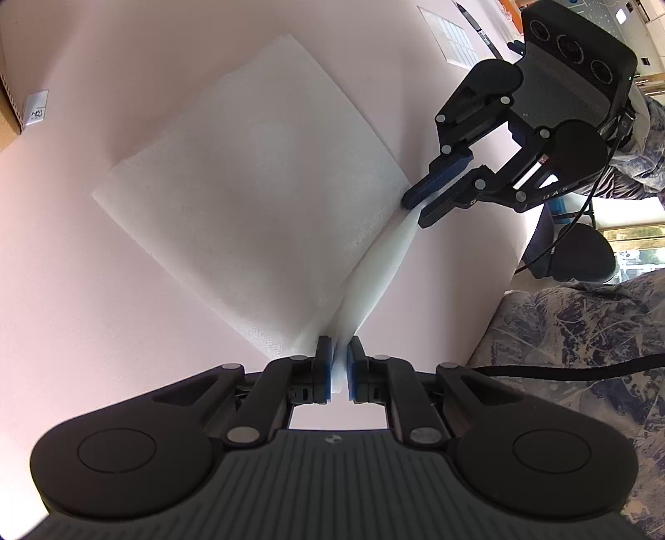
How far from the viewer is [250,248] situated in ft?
0.495

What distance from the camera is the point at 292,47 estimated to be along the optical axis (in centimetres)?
17.1

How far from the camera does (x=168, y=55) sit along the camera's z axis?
0.125 metres

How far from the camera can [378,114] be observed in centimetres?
21.0

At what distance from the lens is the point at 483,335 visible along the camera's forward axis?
0.274 metres

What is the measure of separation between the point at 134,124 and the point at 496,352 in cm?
33.3

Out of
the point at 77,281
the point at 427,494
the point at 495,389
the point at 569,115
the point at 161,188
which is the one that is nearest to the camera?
the point at 427,494

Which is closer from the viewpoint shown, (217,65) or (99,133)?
(99,133)

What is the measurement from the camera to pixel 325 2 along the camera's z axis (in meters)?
0.192

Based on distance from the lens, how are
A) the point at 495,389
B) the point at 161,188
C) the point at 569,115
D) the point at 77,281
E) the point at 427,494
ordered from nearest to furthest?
the point at 427,494
the point at 495,389
the point at 77,281
the point at 161,188
the point at 569,115

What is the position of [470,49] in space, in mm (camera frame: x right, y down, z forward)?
(202, -326, 339)

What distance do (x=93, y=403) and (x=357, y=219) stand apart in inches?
7.03

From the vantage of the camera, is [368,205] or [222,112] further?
[368,205]

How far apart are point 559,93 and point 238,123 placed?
0.723 feet

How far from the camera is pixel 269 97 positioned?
0.160m

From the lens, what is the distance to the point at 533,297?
0.963 ft

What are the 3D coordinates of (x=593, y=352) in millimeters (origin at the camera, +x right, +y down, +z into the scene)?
(237, 75, 201)

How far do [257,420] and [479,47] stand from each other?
555 millimetres

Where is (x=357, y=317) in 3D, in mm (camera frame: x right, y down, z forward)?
(14, 28, 183)

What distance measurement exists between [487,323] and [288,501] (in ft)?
0.947

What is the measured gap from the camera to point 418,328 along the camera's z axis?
216mm

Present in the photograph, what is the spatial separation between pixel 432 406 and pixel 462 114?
0.207m

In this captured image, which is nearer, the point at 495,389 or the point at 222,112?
the point at 495,389
